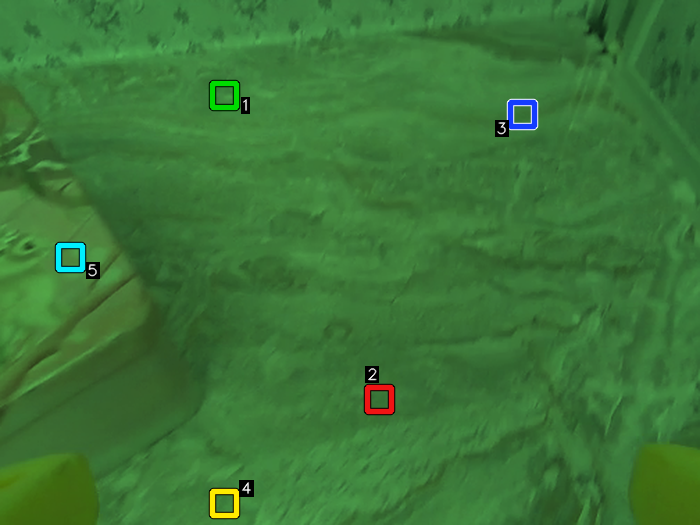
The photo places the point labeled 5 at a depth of 20.2 cm.
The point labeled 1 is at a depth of 39.8 cm.
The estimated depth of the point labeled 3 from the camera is 37.9 cm.
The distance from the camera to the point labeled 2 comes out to 25.7 cm.
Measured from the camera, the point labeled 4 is 23.1 cm away.
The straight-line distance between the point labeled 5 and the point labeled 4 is 12.0 cm.
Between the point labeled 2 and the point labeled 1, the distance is 25.7 cm.
